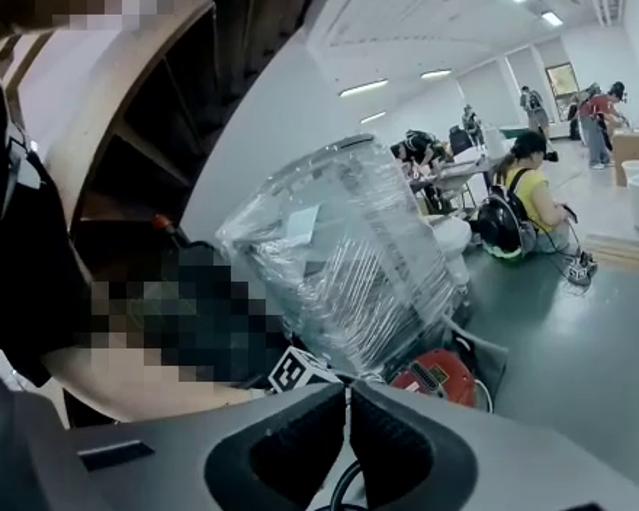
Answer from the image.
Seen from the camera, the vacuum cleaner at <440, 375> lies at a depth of 49.3 cm.
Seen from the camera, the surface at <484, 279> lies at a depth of 122.9 cm.
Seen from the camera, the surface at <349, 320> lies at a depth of 72.8 cm.
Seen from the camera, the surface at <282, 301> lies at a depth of 78.3 cm.
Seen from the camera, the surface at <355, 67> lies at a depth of 306.9 cm.
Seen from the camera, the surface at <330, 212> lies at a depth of 65.3 cm.
